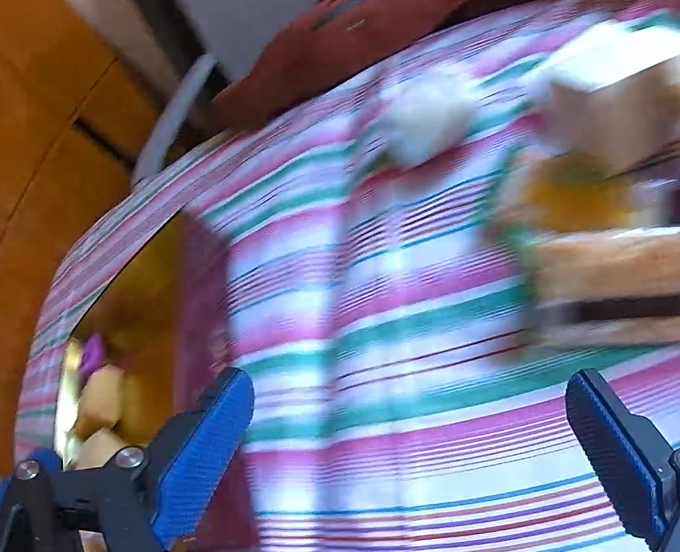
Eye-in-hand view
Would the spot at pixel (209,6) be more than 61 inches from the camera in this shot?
No
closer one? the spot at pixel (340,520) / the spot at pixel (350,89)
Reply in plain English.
The spot at pixel (340,520) is nearer the lens.
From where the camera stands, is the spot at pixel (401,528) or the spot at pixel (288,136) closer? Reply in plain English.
The spot at pixel (401,528), it seems.
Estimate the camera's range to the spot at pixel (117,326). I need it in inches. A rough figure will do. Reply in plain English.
17 inches.
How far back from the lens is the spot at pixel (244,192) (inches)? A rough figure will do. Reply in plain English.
16 inches.
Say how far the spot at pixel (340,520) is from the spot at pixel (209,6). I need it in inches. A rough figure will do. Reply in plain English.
Estimated: 43 inches.
